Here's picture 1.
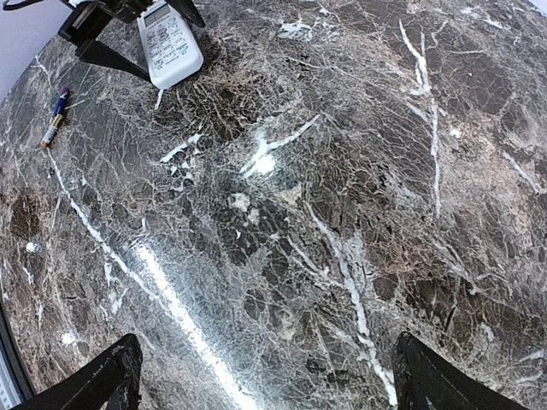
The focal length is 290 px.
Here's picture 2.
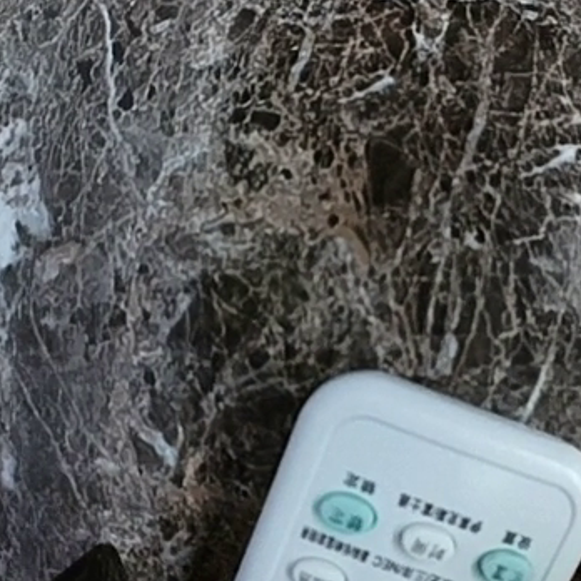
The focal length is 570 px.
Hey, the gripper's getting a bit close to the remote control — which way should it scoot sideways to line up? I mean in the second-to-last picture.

Left.

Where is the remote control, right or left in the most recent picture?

Right.

